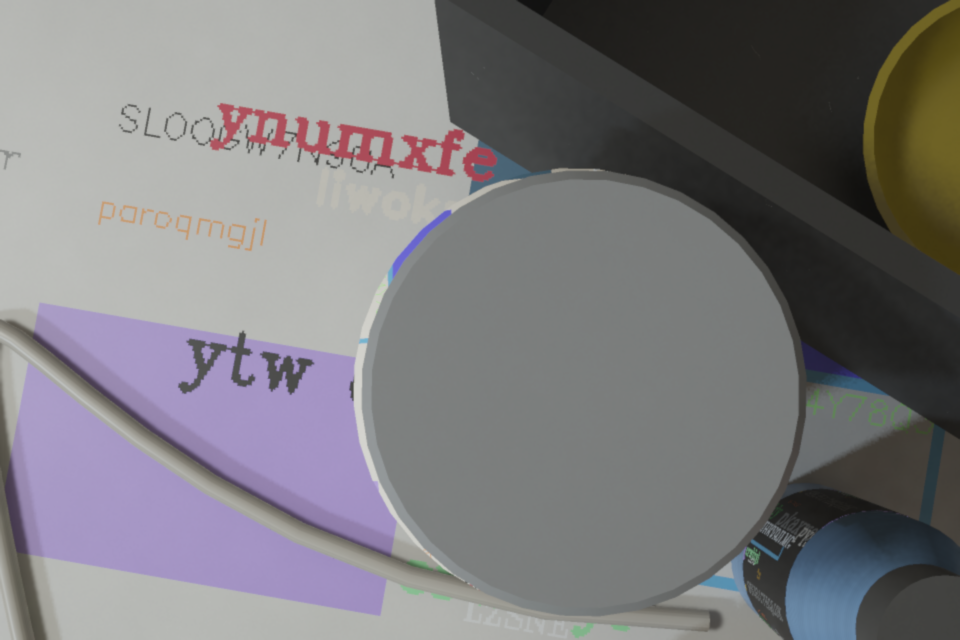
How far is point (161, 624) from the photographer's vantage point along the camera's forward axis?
32.8cm

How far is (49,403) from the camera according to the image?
13.01 inches

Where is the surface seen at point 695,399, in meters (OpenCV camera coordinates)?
(0.038, 0.014, 0.190)

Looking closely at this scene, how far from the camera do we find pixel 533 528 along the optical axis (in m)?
0.189

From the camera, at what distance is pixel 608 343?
19.0 centimetres

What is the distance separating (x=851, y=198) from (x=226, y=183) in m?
0.195

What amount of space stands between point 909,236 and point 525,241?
16.7 cm

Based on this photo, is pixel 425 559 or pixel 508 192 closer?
pixel 508 192

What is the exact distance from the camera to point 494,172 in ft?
1.092

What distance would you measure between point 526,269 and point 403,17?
0.560ft

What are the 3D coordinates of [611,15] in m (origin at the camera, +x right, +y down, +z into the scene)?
(0.041, -0.095, 0.331)

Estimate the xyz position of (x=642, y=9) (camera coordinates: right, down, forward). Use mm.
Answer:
(51, -97, 331)

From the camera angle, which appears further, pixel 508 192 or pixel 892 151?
pixel 892 151

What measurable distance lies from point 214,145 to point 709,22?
0.523 feet

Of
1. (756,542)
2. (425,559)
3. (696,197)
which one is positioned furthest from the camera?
(425,559)

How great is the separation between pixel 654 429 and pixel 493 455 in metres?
0.029

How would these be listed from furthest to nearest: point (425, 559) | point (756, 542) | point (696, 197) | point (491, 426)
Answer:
1. point (425, 559)
2. point (756, 542)
3. point (696, 197)
4. point (491, 426)

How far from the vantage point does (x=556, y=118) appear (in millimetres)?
251

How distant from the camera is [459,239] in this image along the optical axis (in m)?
0.191

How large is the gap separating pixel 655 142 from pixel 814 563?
11.3 cm

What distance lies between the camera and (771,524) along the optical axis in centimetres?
30.2

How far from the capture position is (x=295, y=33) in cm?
33.4
